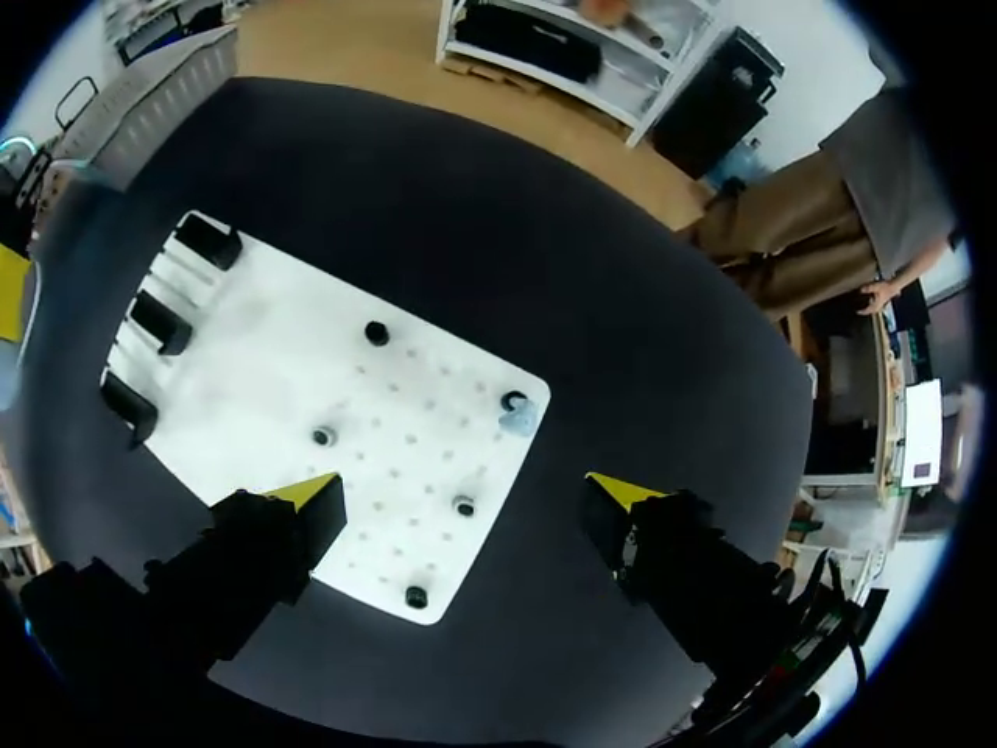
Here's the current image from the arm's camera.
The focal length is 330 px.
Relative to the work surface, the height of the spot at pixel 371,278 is 0.000 m.
